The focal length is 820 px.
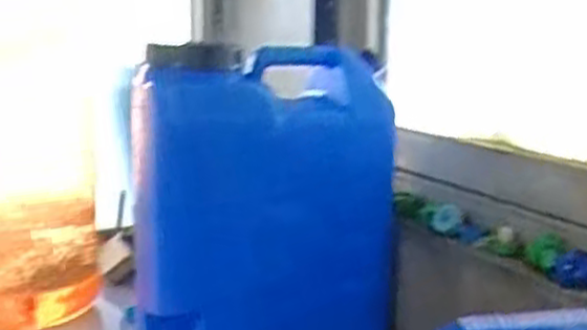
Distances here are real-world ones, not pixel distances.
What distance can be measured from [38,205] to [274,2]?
54.4 cm

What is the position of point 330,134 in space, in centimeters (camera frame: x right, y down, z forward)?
(4.6, -3.8, 102.7)

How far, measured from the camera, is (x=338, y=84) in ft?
3.43

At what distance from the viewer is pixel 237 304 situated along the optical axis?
1.02 metres

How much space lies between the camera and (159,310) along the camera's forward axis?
103.1 centimetres

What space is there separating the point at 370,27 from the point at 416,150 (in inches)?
8.01

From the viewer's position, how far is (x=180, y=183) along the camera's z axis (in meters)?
1.00

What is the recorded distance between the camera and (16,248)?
3.905 feet

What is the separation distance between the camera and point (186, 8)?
197.2 centimetres

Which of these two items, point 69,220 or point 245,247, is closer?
point 245,247

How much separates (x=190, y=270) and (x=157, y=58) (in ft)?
0.89

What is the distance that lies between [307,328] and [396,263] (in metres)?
0.14

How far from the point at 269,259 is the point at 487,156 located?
0.30m

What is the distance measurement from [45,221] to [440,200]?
22.66 inches

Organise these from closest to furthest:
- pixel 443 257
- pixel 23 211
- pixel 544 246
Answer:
pixel 544 246, pixel 443 257, pixel 23 211

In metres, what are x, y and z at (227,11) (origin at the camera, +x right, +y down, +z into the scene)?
(-0.119, -0.279, 1.503)

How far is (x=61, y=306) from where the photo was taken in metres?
1.23

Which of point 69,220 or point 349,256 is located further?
point 69,220

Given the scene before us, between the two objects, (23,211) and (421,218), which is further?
(23,211)

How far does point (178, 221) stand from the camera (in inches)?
40.28

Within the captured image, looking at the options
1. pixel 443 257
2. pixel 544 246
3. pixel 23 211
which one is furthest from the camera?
pixel 23 211

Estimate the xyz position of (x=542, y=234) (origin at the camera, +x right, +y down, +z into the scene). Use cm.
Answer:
(27.5, 7.6, 90.2)

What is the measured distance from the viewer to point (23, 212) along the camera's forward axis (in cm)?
119.4
